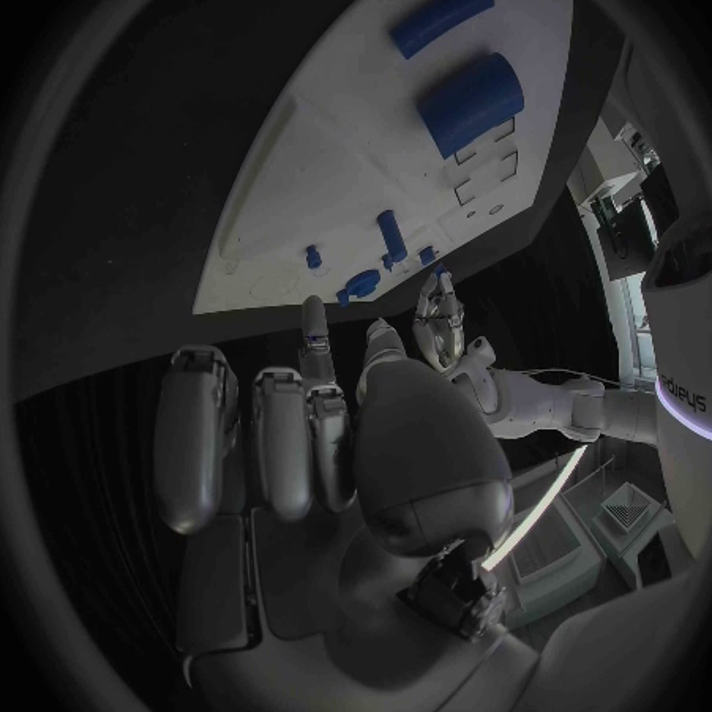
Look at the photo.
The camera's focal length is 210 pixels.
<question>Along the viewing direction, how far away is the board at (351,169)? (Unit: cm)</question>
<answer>11.9</answer>
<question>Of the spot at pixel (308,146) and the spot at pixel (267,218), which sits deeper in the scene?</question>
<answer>spot at pixel (267,218)</answer>
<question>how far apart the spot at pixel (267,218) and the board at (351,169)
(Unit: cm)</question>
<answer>6.2</answer>
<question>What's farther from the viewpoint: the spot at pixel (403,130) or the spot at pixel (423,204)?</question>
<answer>spot at pixel (423,204)</answer>
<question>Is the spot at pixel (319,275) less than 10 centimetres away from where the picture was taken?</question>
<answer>no</answer>
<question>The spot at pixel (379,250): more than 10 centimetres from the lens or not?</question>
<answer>yes</answer>
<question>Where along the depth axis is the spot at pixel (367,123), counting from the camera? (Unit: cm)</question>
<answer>10.1</answer>
